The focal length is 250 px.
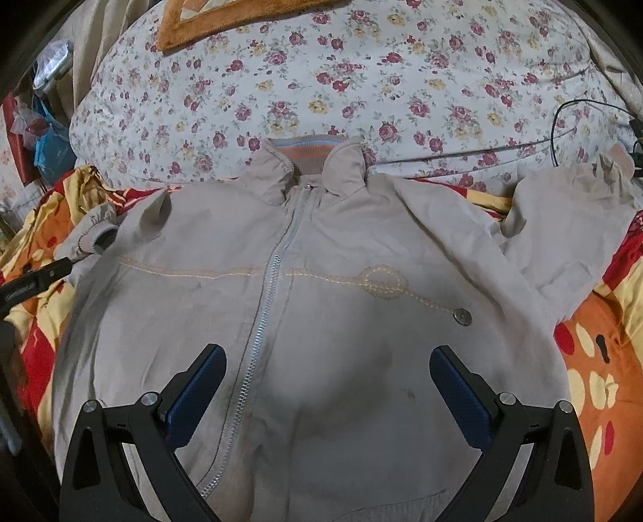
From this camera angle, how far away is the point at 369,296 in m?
0.176

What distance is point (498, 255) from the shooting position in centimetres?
14.8

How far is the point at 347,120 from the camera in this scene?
28.6cm

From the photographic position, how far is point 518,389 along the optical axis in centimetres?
11.0

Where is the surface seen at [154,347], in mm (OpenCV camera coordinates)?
(-128, 54, 146)

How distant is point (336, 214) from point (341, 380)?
0.555 ft

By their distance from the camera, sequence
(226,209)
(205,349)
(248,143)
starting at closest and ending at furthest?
(205,349), (226,209), (248,143)

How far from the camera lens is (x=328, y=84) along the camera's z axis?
275 millimetres

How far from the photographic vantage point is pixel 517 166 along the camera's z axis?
0.834 feet

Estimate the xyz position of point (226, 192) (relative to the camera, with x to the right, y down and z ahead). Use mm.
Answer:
(-128, -107, 290)

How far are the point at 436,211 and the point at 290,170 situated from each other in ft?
0.607

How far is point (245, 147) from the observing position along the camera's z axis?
12.80 inches

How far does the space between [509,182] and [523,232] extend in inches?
6.85

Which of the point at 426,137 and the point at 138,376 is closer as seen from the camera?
the point at 138,376

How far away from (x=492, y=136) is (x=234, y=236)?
35.7cm

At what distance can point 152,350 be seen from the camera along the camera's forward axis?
14.4cm

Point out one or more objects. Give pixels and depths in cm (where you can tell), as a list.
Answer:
- large floral pillow (342,80): 27.2 cm
- beige zip-up jacket (321,304): 17.3 cm
- black cable (553,128)
- orange mat (225,20)
